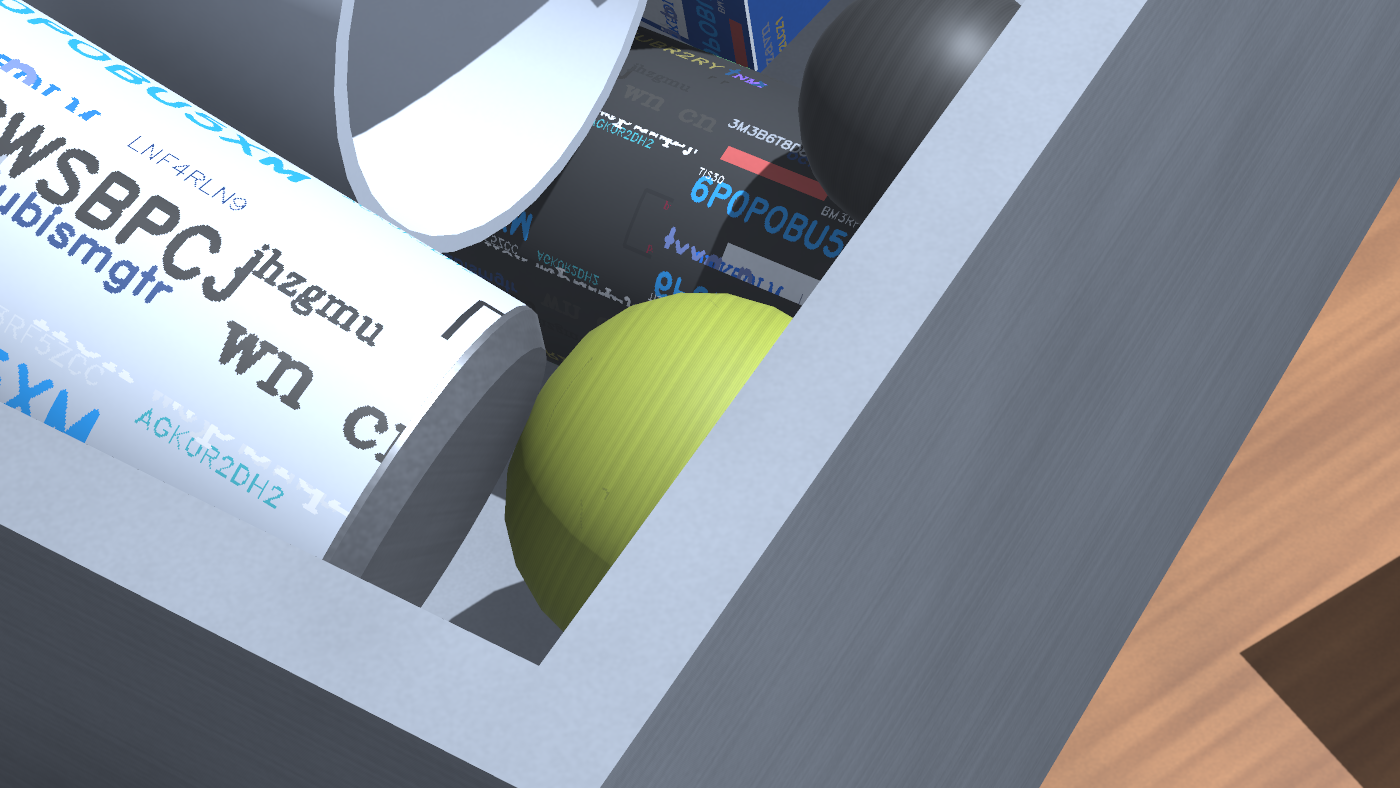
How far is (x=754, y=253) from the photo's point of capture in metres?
0.464

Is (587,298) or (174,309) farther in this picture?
(587,298)

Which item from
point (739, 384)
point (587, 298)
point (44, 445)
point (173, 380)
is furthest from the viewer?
point (587, 298)

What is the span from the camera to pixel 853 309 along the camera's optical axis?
0.312 meters

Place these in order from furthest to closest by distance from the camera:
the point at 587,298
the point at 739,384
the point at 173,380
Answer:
the point at 587,298, the point at 739,384, the point at 173,380

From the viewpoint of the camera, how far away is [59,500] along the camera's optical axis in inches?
11.85

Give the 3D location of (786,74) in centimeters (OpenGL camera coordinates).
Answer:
(1.7, 6.5, -56.8)

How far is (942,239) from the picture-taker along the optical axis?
1.042 ft

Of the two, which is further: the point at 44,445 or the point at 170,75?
the point at 170,75

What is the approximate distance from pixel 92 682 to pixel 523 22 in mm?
193

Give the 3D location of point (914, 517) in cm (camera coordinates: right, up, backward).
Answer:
(2.6, -1.5, -33.7)

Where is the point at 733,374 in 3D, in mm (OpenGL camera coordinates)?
(5, 3, -419)

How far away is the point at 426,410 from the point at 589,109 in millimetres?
111

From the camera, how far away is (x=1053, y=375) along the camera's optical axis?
370 millimetres

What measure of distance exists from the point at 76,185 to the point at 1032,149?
13.7 centimetres

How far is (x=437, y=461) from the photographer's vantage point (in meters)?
0.383

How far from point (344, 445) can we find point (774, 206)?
11.4cm

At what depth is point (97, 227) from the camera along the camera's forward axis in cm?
38.3

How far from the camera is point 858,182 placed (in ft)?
1.420

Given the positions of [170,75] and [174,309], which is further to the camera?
[170,75]

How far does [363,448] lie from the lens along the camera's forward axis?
37.6cm

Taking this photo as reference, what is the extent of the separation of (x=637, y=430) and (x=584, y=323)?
7.0 cm

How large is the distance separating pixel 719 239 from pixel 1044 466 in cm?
9.9
